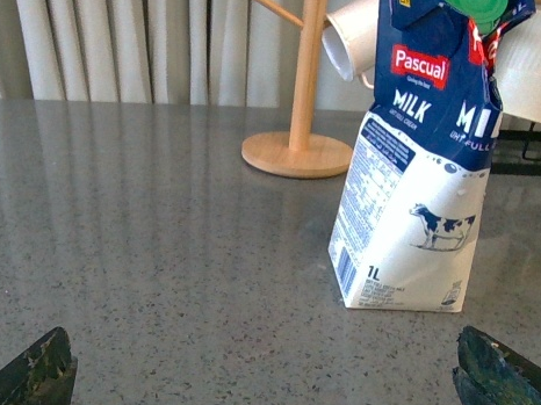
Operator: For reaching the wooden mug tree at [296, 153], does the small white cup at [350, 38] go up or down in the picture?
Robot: Down
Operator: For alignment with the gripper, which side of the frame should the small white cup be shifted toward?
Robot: Left
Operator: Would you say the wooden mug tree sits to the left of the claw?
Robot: No
